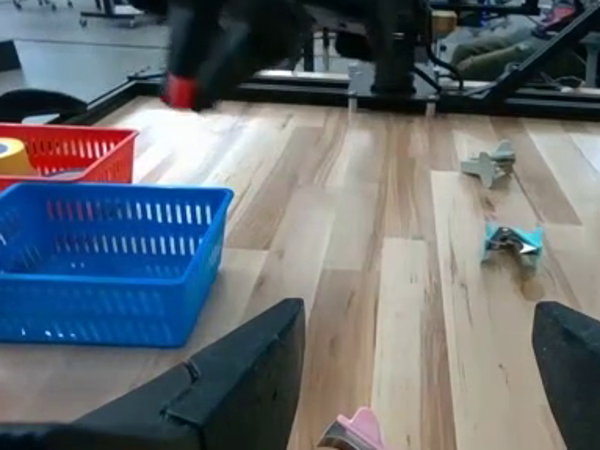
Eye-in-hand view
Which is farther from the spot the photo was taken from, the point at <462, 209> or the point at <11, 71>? point at <11, 71>
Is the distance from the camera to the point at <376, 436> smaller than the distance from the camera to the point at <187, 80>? yes
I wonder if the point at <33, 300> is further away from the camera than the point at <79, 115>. no
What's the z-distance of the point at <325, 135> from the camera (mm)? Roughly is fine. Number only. 638
